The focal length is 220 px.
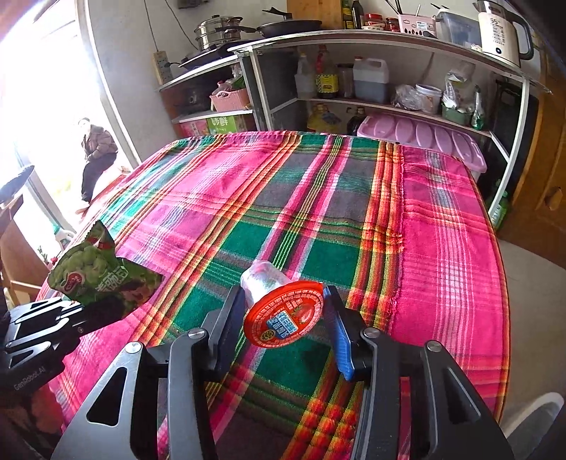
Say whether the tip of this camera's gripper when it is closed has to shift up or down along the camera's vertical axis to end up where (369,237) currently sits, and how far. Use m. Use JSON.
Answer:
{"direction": "up", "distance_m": 0.037}

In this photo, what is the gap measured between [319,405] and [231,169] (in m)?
0.27

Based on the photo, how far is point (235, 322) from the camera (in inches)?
3.71

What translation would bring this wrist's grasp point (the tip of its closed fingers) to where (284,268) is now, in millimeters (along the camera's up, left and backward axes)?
(15, -1, -29)

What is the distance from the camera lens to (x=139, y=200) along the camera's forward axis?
0.28 m

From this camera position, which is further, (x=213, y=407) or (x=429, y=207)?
(x=429, y=207)

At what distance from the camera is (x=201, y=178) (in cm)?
27.4

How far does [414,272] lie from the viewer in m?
0.13

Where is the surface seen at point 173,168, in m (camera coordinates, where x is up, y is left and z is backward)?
(0.120, 0.185, -0.326)

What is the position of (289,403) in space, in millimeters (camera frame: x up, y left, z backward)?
(-91, -4, -95)

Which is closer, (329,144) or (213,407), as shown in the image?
(213,407)

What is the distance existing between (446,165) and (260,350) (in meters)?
0.29

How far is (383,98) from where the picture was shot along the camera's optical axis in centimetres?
74.4

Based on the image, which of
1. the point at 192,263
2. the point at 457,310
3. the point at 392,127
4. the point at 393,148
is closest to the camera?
the point at 457,310

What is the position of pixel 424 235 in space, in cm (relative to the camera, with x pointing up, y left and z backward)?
(0.3, -11.6, -15.0)

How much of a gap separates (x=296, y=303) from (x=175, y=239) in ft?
0.51

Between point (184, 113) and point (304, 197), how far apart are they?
4.319ft

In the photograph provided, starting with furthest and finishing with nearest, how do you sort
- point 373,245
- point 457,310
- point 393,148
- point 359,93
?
1. point 359,93
2. point 393,148
3. point 373,245
4. point 457,310

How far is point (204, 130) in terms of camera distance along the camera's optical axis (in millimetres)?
1116

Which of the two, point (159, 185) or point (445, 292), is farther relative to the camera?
point (159, 185)

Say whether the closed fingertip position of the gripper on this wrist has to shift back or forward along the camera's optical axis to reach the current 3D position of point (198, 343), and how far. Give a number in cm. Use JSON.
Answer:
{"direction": "back", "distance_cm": 5.8}

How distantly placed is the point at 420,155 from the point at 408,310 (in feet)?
0.70

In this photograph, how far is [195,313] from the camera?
14.4cm

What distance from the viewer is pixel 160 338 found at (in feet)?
0.43

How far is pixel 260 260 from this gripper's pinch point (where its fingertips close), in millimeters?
46

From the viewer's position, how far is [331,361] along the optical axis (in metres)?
0.11
